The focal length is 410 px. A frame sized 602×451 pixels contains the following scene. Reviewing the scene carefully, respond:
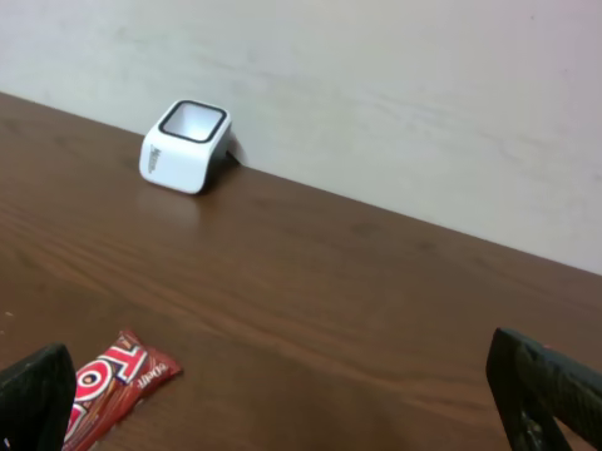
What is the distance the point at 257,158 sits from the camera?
620mm

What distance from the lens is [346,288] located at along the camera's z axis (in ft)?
1.372

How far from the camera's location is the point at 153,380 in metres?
0.252

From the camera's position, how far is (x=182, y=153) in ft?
1.541

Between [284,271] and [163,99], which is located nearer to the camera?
[284,271]

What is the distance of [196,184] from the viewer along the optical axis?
48.7 centimetres

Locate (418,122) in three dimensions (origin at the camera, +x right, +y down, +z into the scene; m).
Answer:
(0.154, -0.137, 0.548)

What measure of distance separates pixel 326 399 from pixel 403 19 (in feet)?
1.443

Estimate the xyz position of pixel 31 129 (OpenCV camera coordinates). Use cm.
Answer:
(-38.6, -13.8, 55.3)

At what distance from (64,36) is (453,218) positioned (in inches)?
25.72

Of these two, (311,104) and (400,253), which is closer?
(400,253)

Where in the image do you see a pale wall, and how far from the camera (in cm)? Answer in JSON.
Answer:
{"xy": [440, 102], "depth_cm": 53.2}

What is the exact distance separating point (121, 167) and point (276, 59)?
0.254m

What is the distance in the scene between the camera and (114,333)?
296mm

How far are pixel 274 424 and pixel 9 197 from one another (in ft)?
1.174

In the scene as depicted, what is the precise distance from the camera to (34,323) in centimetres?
28.3

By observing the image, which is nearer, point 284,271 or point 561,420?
point 561,420

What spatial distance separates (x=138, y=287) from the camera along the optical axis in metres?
0.343
